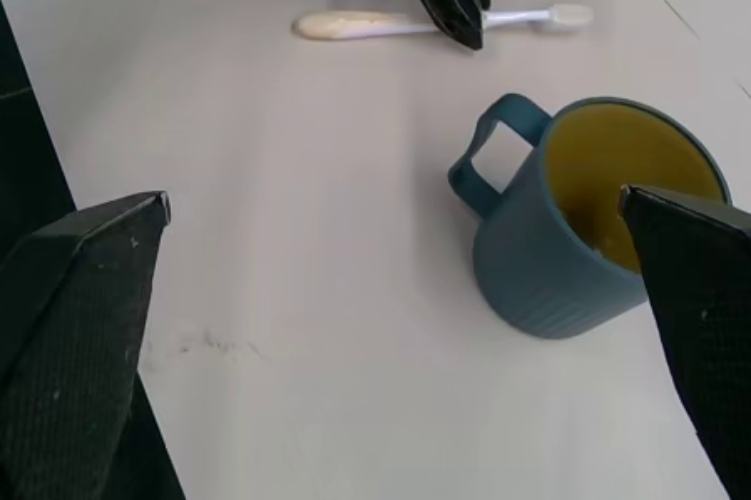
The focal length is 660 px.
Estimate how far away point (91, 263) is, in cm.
7.4
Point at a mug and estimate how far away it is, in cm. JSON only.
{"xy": [556, 266], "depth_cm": 25.3}
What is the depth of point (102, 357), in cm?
7.7
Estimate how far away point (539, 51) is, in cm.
42.2
